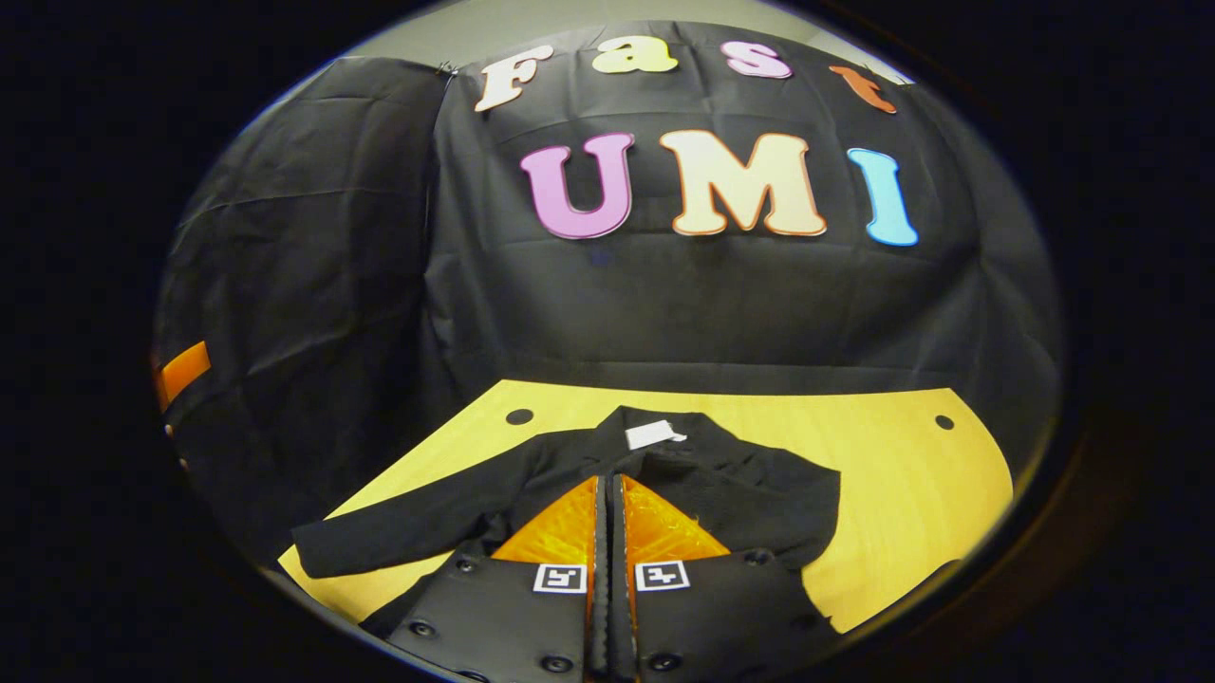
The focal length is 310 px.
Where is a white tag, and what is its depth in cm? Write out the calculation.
Location: (651, 433)
Edges: (626, 439), (672, 430)
Span in the image = √((672 - 626)² + (439 - 430)²) = 47 px
Physical span ≈ 7.3 cm
Distance from the camera = focal length · physical span / span in the image = 310 · 7.3 / 47 = 48.1 cm
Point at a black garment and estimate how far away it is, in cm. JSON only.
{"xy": [757, 494], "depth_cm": 29.7}
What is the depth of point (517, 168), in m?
0.623
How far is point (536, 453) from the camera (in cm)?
42.5
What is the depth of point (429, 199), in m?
0.681
